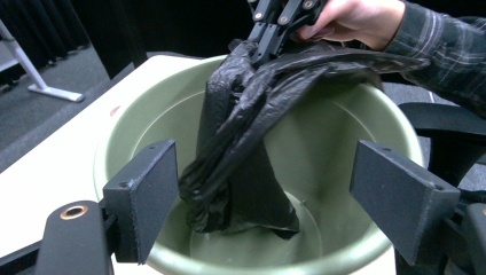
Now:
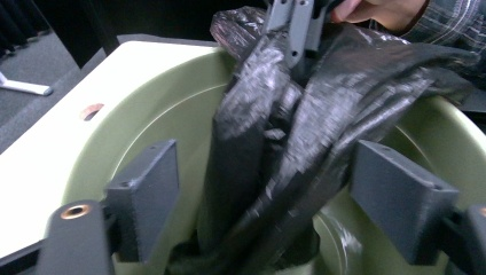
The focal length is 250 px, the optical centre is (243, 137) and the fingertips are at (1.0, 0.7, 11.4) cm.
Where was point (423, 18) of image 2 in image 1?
[394, 41]
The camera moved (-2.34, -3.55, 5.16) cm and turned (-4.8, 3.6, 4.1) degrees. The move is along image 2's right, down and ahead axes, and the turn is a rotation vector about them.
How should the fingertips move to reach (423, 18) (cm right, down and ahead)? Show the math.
Same point in image 1: (394, 41)
Lens distortion: small
Without the rotation = (394, 41) rotated by (4.8, -3.6, -4.1) degrees = (371, 10)
Disparity in x = 371 - 423 = -52 px
Pixels from centre = 371 - 243 = 128 px
Depth = (focal length * move right - pixels from centre * move ahead) / disparity = (250 * (-2.34) - 128 * 5.16) / (-52) = (-585 - 660.48) / (-52) = -1245.48 / (-52) = 24.0 cm
Right of the camera: about 17.5 cm
Down from the camera: about -11.6 cm
From the fingertips = (right, down, depth) - fingertips = (17.5, -11.6, 24.0) - (1.0, 0.7, 11.4) = (16.5, -12.3, 12.6) cm
Between the fingers? no
